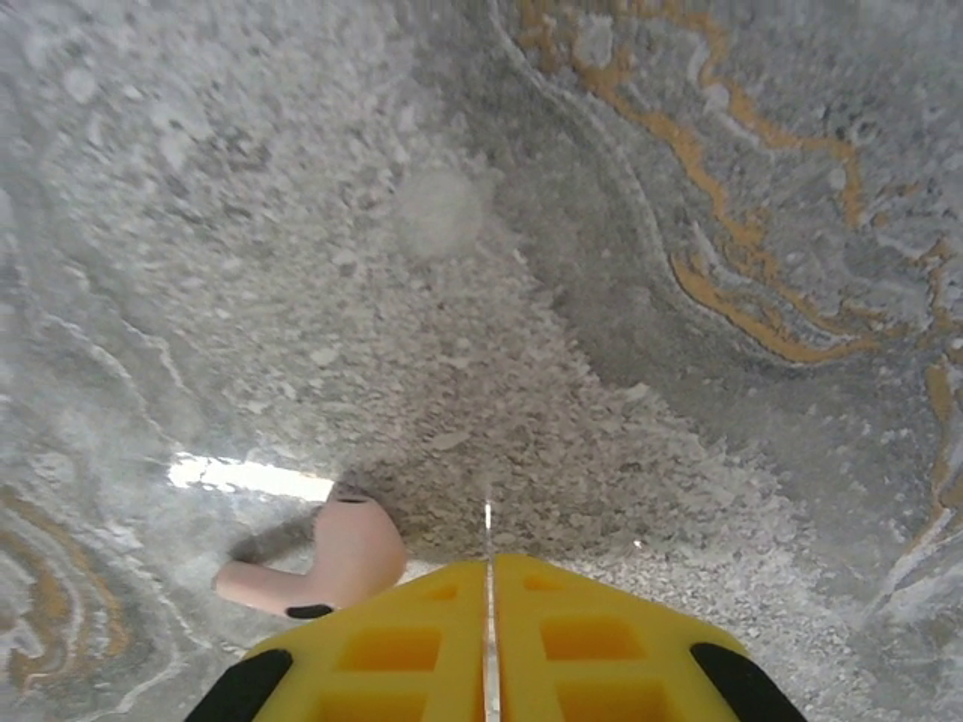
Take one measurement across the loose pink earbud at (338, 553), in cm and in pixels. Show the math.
Physical size ≈ 2.7 cm
Opposite edges: (258, 610), (390, 518)
Size in the image = √((390 - 258)² + (610 - 518)²) = 161 px
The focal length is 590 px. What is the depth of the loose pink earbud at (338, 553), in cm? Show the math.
Distance = focal length × physical size / size in the image = 590 × 2.7 / 161 = 9.9 cm
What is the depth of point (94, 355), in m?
0.086
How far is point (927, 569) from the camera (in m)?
0.102
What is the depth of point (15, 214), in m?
0.079
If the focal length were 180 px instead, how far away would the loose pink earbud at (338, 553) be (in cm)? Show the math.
Distance = focal length × physical size / size in the image = 180 × 2.7 / 161 = 3.0 cm
